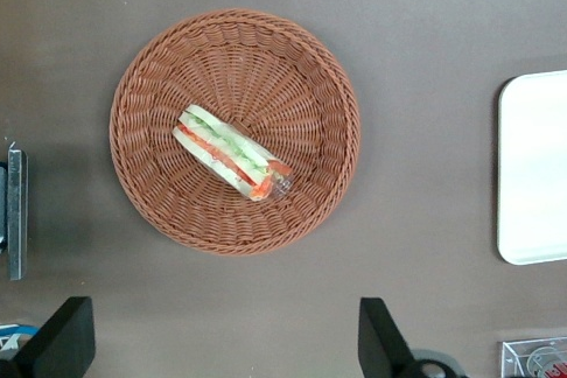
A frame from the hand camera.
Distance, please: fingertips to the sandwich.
33.2 centimetres, roughly.
